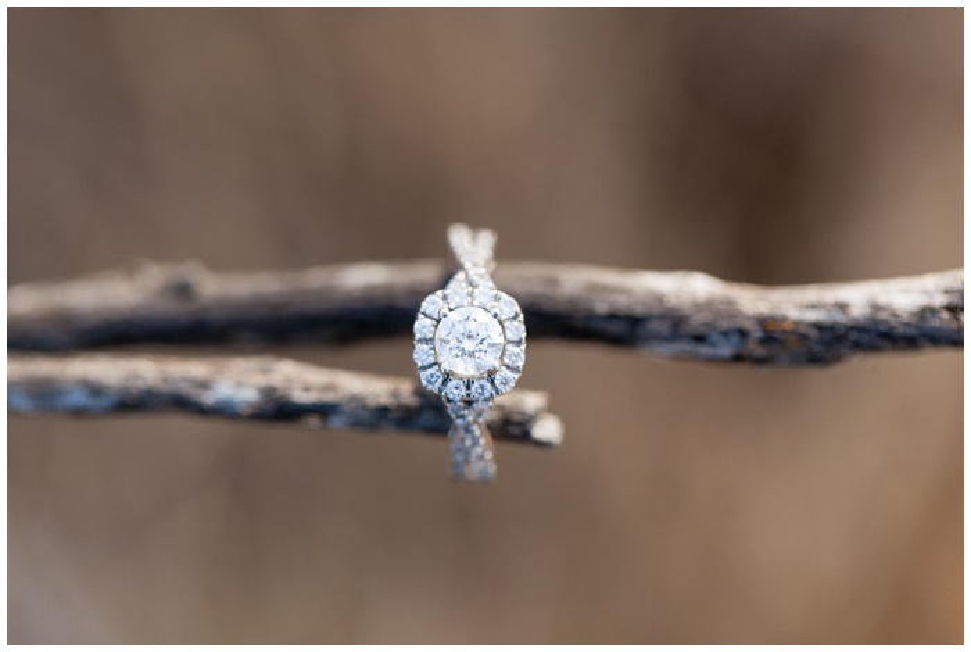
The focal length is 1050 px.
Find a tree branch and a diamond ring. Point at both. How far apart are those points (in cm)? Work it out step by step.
Tree branch: pixel (541, 296), depth ≈ 9.3 cm
Diamond ring: pixel (469, 350), depth ≈ 8.2 cm
Gap in the image plane ≈ 0.8 cm
Depth gap = 9.3 - 8.2 = 1.1 cm
Distance = √(gap in the image plane² + depth gap²) = √(0.8² + 1.1²) = 1.4 cm
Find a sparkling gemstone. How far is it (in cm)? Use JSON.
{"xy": [469, 341], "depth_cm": 8.2}
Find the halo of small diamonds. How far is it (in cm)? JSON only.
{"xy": [440, 348], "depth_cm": 8.2}
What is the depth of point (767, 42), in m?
0.122
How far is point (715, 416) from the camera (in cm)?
13.5
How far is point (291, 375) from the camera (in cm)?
8.9
